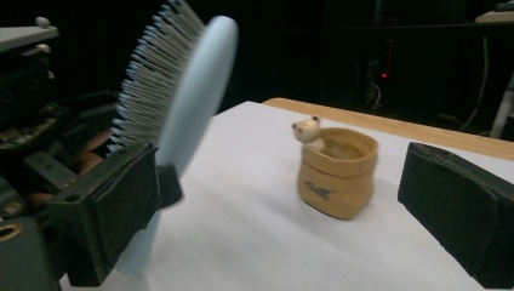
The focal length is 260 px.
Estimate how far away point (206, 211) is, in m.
0.324
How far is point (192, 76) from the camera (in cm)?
12.1
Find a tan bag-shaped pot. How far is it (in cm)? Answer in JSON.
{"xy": [337, 169], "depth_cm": 25.3}
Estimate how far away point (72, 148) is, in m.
0.167
